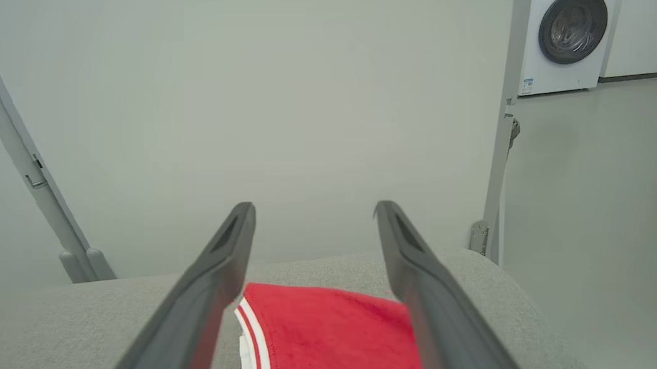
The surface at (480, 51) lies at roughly 0.51 m from the camera.
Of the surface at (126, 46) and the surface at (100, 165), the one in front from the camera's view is the surface at (126, 46).
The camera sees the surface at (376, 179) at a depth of 0.62 m.
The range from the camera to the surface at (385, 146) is 0.58 m.
